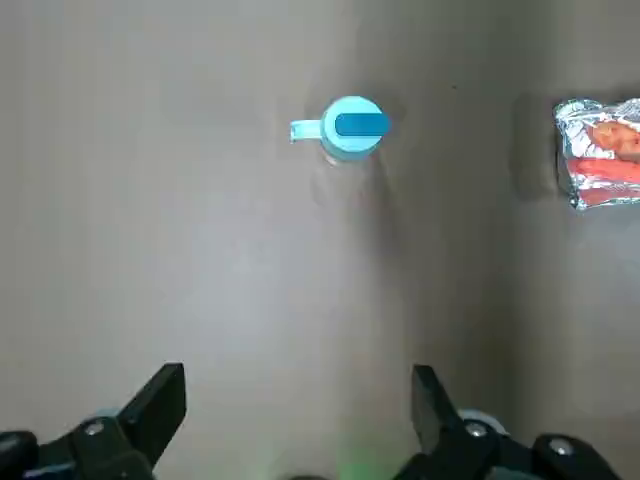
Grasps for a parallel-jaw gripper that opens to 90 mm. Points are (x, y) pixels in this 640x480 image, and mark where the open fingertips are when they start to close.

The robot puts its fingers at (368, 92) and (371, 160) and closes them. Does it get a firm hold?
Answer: Yes

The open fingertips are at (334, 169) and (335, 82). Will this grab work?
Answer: Yes

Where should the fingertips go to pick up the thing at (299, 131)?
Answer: [[337, 91], [338, 162]]

